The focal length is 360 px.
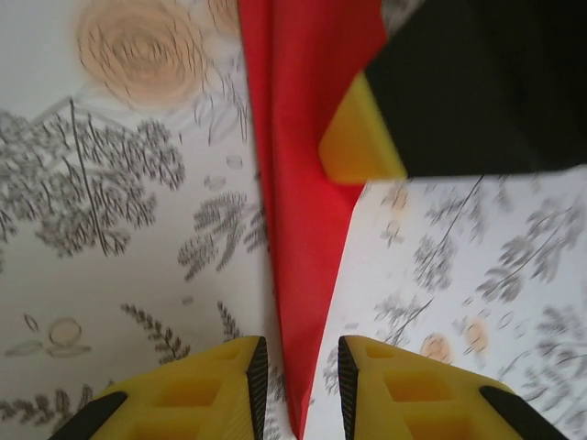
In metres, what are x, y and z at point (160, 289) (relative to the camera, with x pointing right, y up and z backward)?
(-0.042, -0.021, -0.110)

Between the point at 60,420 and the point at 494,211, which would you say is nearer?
the point at 60,420

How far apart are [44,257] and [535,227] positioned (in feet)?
0.72

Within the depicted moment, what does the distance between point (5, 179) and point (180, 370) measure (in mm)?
75

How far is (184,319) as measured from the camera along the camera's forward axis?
0.11 metres

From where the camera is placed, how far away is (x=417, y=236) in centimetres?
15.6

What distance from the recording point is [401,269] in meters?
0.15

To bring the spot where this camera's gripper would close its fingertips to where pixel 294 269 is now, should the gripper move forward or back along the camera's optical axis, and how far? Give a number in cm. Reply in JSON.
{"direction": "forward", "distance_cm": 3.3}

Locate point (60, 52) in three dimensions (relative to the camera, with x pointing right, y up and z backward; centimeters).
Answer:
(-7.1, 5.1, -10.7)

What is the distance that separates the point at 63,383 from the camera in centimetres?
9.7

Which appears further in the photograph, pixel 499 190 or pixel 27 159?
pixel 499 190

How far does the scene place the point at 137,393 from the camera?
6.3 centimetres

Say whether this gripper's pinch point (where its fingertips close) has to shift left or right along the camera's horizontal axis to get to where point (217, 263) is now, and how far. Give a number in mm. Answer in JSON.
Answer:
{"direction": "left", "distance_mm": 28}

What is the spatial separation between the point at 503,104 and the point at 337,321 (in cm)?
8.9

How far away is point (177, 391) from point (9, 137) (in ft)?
0.28

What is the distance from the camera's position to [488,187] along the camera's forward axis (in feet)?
0.59

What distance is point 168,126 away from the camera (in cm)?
11.7

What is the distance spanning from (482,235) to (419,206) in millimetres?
41

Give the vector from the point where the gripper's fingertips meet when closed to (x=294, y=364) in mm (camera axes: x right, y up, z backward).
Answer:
(-2, -15, -29)

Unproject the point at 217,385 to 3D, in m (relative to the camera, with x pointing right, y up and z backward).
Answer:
(-0.015, -0.032, -0.068)

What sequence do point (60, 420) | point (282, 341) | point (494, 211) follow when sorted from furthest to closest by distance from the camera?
point (494, 211)
point (282, 341)
point (60, 420)

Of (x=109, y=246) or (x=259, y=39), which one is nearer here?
(x=109, y=246)

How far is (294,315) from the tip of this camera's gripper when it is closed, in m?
0.03

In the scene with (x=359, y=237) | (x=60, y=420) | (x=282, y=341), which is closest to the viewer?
(x=60, y=420)

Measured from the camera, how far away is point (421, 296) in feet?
0.50

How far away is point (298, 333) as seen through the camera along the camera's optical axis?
0.12 m

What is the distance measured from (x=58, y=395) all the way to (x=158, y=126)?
0.273 feet
